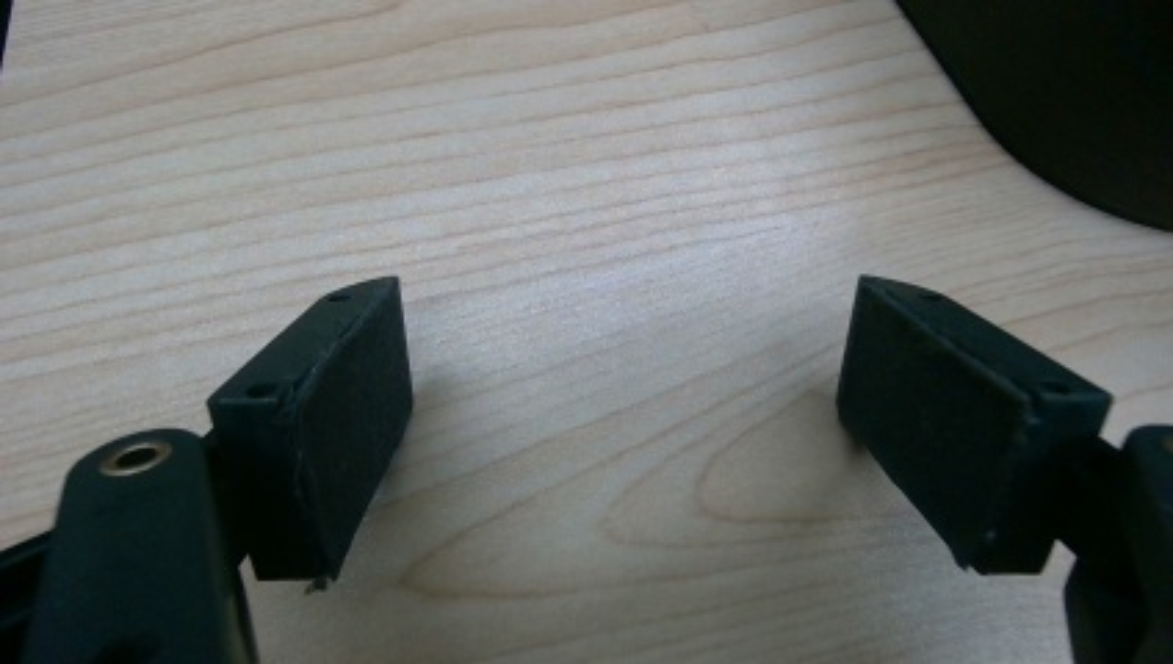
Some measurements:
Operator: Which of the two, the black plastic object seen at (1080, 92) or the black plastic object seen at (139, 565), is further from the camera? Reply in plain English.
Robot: From the camera's viewpoint, the farther of the black plastic object seen at (1080, 92) and the black plastic object seen at (139, 565) is the black plastic object seen at (1080, 92).
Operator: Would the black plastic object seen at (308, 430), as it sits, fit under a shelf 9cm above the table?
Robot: yes
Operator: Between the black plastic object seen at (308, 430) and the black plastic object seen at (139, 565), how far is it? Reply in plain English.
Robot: Going straight from the black plastic object seen at (139, 565) to the black plastic object seen at (308, 430) covers 2.0cm.
